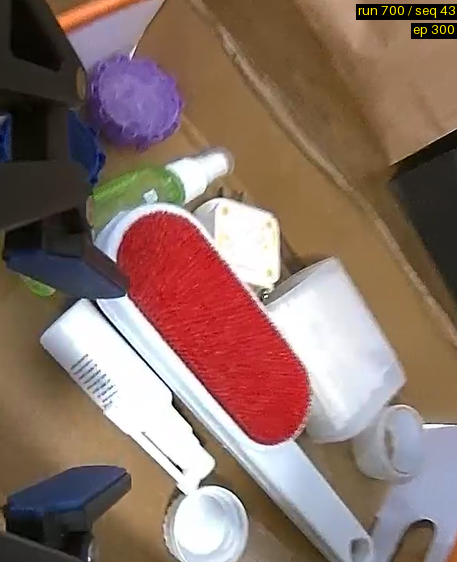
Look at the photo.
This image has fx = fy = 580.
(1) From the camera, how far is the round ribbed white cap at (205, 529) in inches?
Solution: 10 in.
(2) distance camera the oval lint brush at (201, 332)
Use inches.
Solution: 10 in.
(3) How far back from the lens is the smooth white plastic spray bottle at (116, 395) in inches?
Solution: 9 in.
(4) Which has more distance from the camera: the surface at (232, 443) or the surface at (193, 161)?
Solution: The surface at (193, 161).
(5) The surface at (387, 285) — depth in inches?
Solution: 12 in.
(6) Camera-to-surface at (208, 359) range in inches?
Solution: 10 in.
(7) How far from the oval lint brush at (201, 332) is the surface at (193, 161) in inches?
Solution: 4 in.
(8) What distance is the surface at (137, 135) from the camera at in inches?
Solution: 11 in.
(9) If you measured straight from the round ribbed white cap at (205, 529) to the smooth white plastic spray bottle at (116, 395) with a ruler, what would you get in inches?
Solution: 3 in.
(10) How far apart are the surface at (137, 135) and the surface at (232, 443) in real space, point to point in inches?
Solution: 6 in.
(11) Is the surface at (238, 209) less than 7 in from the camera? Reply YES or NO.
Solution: NO.
